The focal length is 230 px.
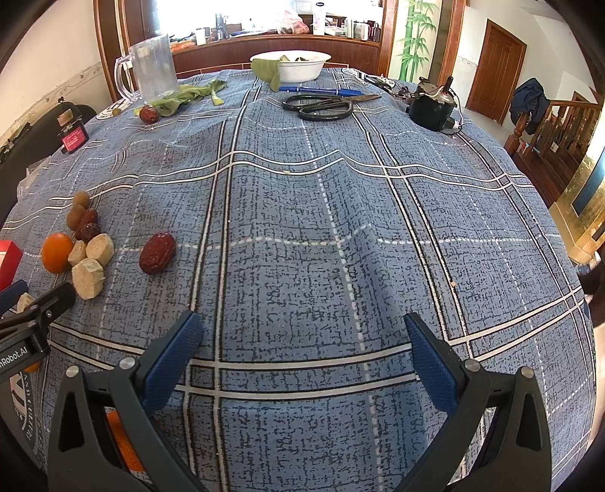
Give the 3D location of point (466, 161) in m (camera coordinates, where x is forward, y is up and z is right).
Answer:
(0.212, 0.107, 0.201)

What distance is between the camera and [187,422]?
77 mm

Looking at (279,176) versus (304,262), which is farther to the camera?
(279,176)

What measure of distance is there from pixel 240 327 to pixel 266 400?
38 mm

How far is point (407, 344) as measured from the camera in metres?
0.098

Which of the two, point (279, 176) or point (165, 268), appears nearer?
point (165, 268)

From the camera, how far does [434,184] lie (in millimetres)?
176

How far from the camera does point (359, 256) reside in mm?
129

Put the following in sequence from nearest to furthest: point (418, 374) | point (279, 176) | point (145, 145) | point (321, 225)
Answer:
point (418, 374) → point (321, 225) → point (279, 176) → point (145, 145)

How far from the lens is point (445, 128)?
246 millimetres

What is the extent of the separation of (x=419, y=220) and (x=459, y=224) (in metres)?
0.037

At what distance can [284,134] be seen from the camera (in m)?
0.217

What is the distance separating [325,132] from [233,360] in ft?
0.716

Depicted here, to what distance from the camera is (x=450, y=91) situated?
0.212 meters

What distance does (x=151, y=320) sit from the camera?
0.107 metres

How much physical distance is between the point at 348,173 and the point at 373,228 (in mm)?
54

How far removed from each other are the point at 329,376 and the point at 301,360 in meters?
0.015

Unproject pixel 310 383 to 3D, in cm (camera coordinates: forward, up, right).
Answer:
(9.3, -6.0, 0.5)

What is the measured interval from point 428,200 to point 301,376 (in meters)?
0.157

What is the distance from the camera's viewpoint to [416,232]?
146 millimetres

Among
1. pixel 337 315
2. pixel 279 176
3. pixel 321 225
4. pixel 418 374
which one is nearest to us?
pixel 418 374

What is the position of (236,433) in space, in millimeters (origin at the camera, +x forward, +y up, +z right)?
(77, -82, -28)

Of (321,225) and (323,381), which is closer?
(323,381)
